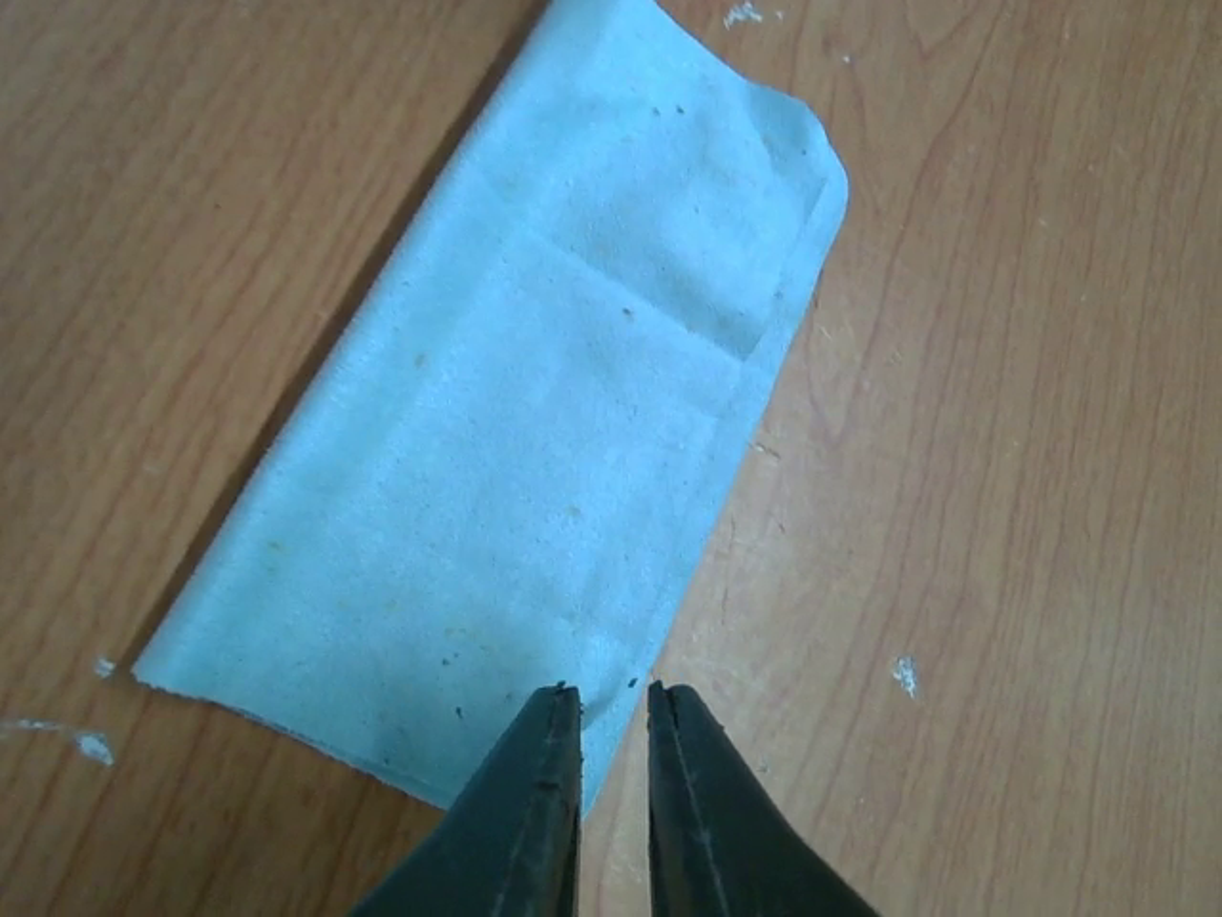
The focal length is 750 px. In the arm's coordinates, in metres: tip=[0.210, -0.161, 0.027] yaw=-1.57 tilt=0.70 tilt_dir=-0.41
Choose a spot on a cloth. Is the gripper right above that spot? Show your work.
Cloth: pixel (516, 440)
Going straight down, the gripper lands at: (571, 714)
Gap right in the image: about -0.010 m
Gap up in the image: about 0.042 m
Image right, in the arm's axes = (cos(yaw), sin(yaw)) = (cos(-1.57), sin(-1.57)) = (0.001, -1.000)
Image up, in the arm's axes = (-sin(yaw), cos(yaw)) = (1.000, 0.001)
Move = gap right * image right + gap up * image up = -0.010 * (0.001, -1.000) + 0.042 * (1.000, 0.001) = (0.042, 0.010) m
New position = tip + move = (0.210, -0.161) + (0.042, 0.010) = (0.252, -0.151) m
Distance to move = sqrt(0.042^2 + 0.010^2) = 0.043 m
Lined up (within 0.02 m)? 0.043 >= 0.02, so no
